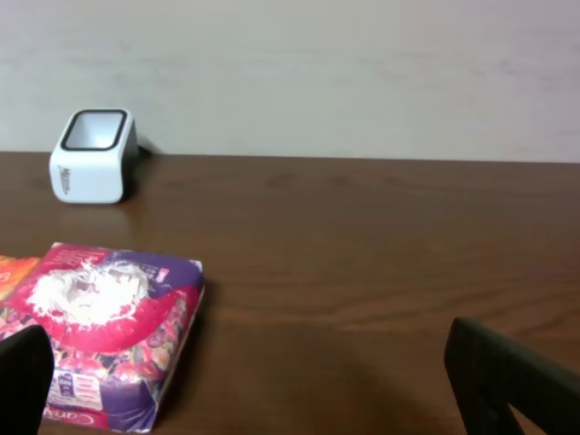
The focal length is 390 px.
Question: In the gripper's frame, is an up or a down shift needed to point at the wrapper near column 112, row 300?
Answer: Move the gripper down.

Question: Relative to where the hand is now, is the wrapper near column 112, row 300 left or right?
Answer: From what I can see, left.

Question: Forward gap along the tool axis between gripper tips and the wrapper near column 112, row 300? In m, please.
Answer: 0.137 m in the pointing direction.

